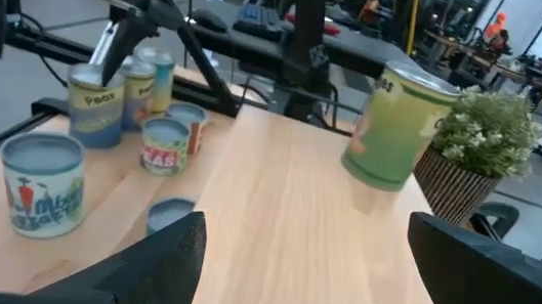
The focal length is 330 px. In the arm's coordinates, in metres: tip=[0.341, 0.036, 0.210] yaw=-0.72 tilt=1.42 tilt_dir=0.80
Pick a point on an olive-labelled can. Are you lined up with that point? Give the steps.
Olive-labelled can: at (412, 98)
Going straight down, the gripper lands: below the picture
Error right in the picture ≈ 0.098 m
Error up in the picture ≈ 0.180 m
Picture right, in the arm's axes = (cos(yaw), sin(yaw)) = (cos(-0.72), sin(-0.72)) = (0.752, -0.659)
Picture up, in the arm's axes = (-sin(yaw), cos(yaw)) = (0.659, 0.752)
Move = error right * picture right + error up * picture up = 0.098 * (0.752, -0.659) + 0.180 * (0.659, 0.752) = (0.192, 0.071) m
Goal = tip + move = (0.341, 0.036) + (0.192, 0.071) = (0.533, 0.107) m
Length of the move = sqrt(0.192^2 + 0.071^2) = 0.205 m
Lined up (within 0.02 m)? 0.205 >= 0.02, so no
